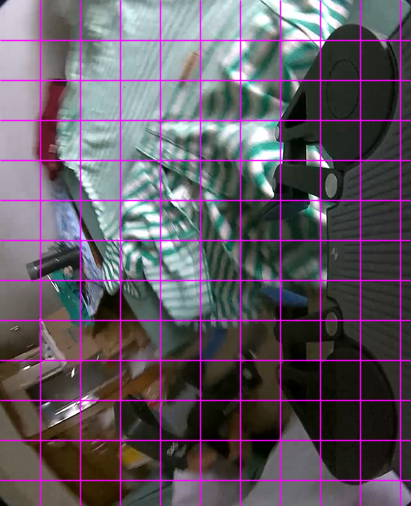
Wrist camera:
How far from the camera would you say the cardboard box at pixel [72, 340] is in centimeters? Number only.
115
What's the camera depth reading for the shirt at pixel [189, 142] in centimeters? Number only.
23
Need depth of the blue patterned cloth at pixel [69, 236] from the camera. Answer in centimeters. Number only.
72
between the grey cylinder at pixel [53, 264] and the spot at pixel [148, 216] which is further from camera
grey cylinder at pixel [53, 264]
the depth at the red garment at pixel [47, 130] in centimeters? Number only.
49
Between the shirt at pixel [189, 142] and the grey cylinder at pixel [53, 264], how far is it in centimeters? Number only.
66
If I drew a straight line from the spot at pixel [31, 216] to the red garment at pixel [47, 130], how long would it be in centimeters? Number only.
52
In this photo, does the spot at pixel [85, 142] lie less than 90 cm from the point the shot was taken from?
yes
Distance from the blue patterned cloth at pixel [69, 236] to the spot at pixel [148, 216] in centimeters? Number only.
58
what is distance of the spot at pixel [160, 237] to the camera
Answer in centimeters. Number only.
30
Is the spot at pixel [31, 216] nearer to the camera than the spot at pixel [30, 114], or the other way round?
spot at pixel [30, 114]
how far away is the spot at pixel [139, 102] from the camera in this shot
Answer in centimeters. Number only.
26
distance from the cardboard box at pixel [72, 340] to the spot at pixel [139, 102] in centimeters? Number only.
134
